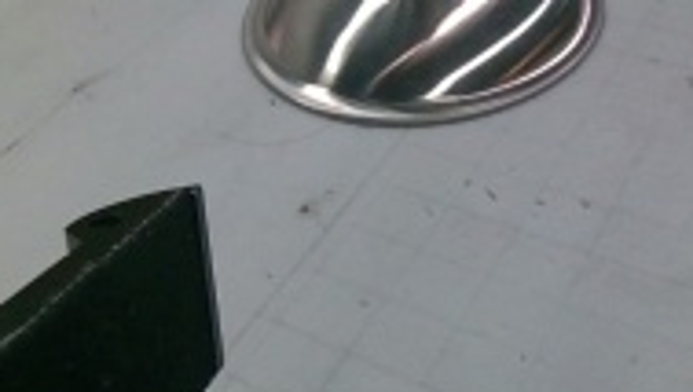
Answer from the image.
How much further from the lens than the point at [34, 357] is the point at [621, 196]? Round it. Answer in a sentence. It's 17 centimeters farther away.
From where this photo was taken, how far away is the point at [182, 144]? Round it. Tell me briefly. Around 30 centimeters.
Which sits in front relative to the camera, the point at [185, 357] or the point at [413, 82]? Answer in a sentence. The point at [185, 357] is closer to the camera.
